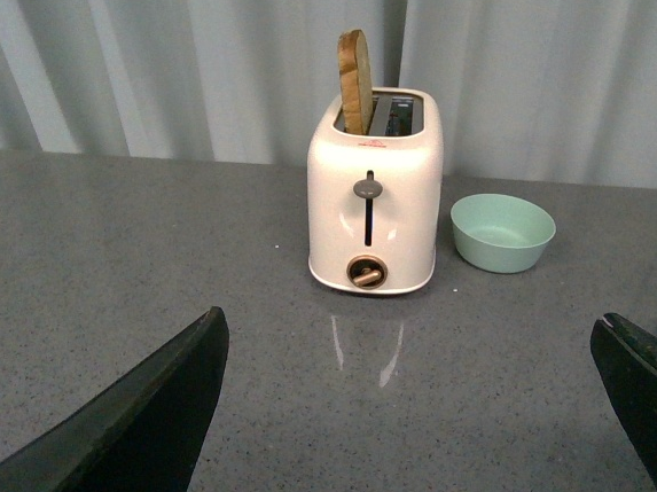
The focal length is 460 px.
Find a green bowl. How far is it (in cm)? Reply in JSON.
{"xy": [505, 232], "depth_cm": 58.6}
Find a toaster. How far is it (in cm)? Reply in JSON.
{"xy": [374, 184], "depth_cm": 38.1}
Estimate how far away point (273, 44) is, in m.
0.67
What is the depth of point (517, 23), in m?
0.61
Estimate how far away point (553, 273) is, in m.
0.52
